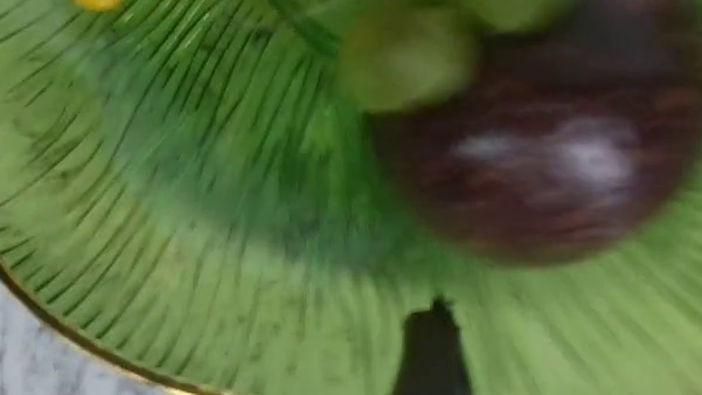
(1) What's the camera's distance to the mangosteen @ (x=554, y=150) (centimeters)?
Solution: 18.5
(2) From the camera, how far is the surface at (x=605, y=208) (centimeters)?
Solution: 19.2
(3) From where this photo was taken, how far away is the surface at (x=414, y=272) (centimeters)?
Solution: 23.0
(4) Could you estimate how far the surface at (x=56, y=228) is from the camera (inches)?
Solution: 8.9
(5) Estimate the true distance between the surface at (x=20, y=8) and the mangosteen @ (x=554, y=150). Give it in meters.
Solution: 0.125
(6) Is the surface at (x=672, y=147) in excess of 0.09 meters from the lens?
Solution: yes
